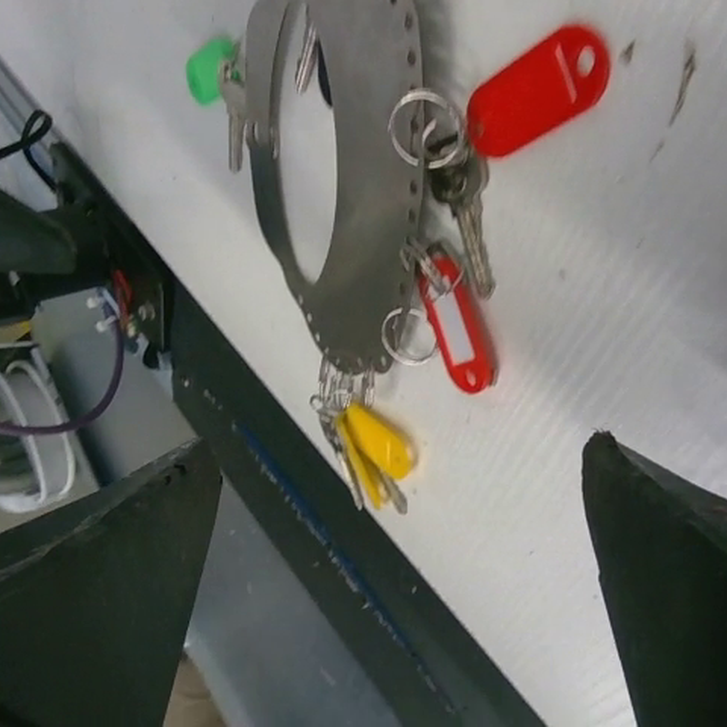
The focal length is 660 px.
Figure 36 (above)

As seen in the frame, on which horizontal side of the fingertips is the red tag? right
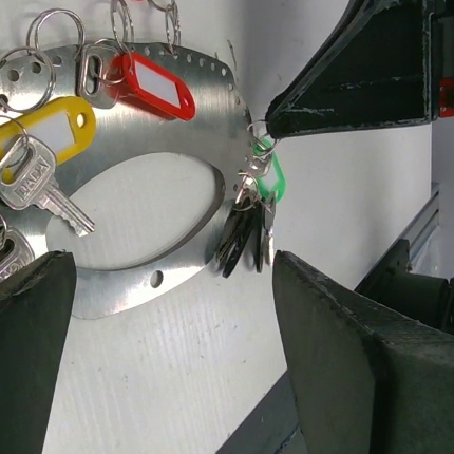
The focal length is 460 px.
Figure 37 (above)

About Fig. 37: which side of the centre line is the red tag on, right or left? left
